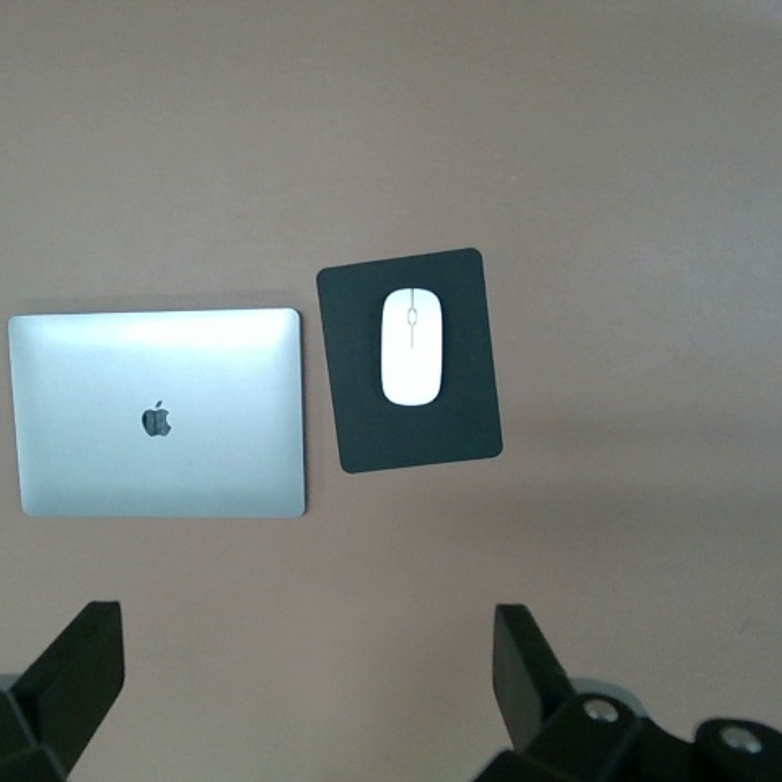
Out of the laptop seen at 152,414 and the white mouse seen at 412,318, the one that is bigger in person is the laptop.
Edge to edge, the laptop seen at 152,414 spans 21 cm.
The width of the white mouse seen at 412,318 is 6 cm.
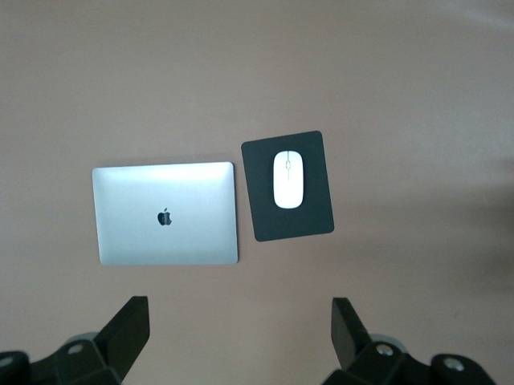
Edge to edge, the mouse seen at 287,164 spans 6 cm.
